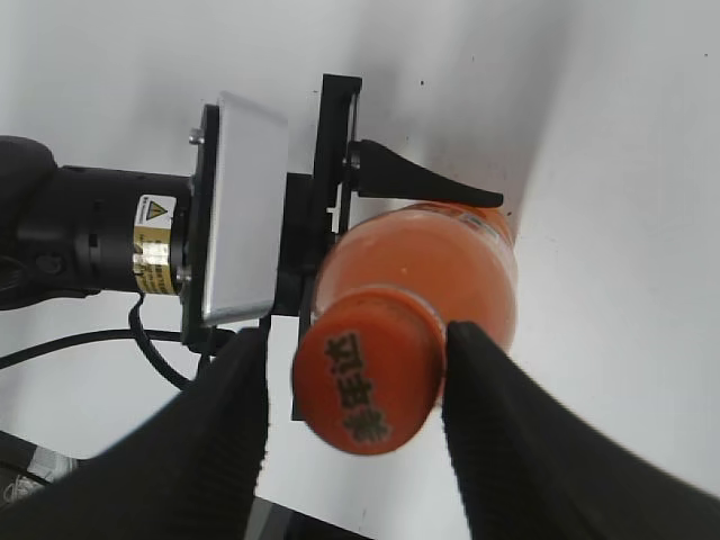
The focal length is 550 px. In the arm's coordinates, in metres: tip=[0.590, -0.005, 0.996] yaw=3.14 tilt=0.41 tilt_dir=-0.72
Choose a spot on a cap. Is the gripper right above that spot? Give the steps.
Cap: pixel (366, 383)
Going straight down, the gripper lands at: (357, 366)
Gap right in the picture ≈ 0.007 m
Gap up in the picture ≈ 0.004 m
Picture right, in the arm's axes = (cos(yaw), sin(yaw)) = (cos(3.14), sin(3.14)) = (-1.000, 0.002)
Picture up, in the arm's axes = (-sin(yaw), cos(yaw)) = (-0.002, -1.000)
Move = gap right × picture right + gap up × picture up = 0.007 × (-1.000, 0.002) + 0.004 × (-0.002, -1.000) = (-0.007, -0.004) m
Goal = tip + move = (0.590, -0.005) + (-0.007, -0.004) = (0.583, -0.009) m
Length of the move = √((-0.007)² + (-0.004)²) = 0.008 m
Lined up (within 0.02 m)? 0.008 < 0.02, so yes
